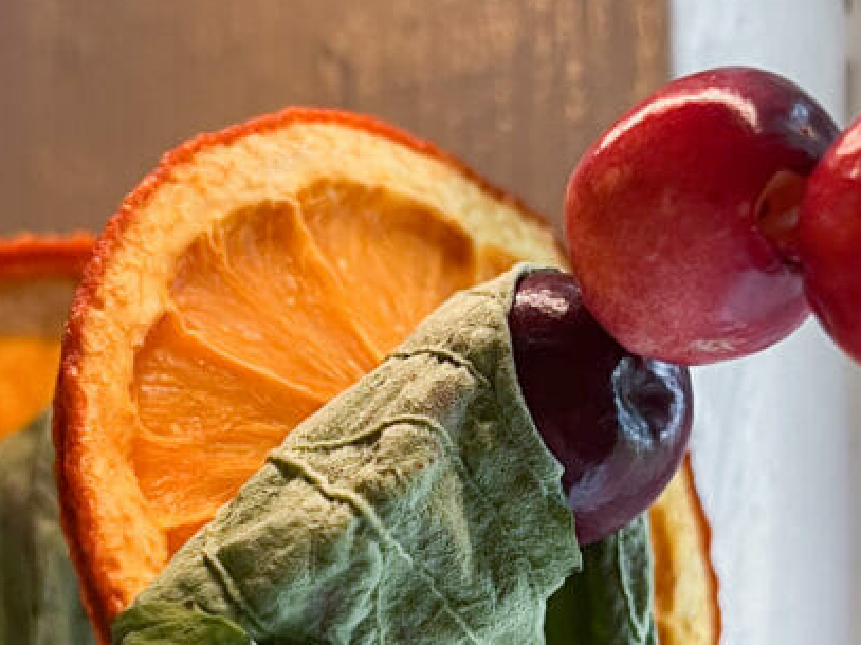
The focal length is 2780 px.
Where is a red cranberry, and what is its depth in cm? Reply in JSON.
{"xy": [699, 216], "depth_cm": 18.9}
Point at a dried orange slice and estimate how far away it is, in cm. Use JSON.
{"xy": [284, 339], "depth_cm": 25.1}
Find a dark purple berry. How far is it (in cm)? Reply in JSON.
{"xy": [597, 404], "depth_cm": 21.1}
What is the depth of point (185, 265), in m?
0.25
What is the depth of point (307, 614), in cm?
20.8
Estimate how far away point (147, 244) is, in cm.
24.6
